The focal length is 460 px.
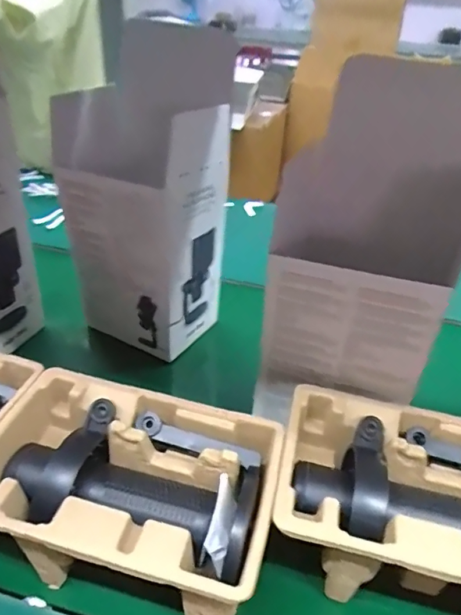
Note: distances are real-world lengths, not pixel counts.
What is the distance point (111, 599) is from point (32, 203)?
2.763 feet

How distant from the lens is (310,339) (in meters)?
0.42

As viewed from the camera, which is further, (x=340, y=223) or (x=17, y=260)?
(x=17, y=260)

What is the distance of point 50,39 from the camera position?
2.726ft

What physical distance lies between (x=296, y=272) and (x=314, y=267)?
16 millimetres

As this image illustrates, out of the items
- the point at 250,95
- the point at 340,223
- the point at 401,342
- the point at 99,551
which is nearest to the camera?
the point at 99,551

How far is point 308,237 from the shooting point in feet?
1.40

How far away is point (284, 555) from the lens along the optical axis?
40.1 cm

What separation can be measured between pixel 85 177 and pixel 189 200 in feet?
0.37

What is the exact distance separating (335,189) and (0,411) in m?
0.35

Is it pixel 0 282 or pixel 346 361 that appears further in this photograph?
pixel 0 282

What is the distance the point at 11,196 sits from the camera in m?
0.51

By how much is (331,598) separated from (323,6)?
1.82 meters

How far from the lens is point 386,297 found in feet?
1.26

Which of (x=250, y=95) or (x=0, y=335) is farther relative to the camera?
(x=250, y=95)

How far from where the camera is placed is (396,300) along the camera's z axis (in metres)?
0.38

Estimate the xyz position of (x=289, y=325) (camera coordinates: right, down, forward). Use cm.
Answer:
(5.4, 1.7, 42.2)

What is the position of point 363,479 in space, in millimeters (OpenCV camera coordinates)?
(106, 138, 366)

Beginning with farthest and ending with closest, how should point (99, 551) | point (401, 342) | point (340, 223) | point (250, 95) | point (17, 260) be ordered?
point (250, 95) → point (17, 260) → point (340, 223) → point (401, 342) → point (99, 551)

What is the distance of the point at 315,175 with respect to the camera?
398mm

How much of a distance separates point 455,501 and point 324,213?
0.28 m

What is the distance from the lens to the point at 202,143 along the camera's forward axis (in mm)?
486

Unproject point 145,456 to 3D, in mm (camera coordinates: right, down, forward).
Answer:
(-71, 125, 387)
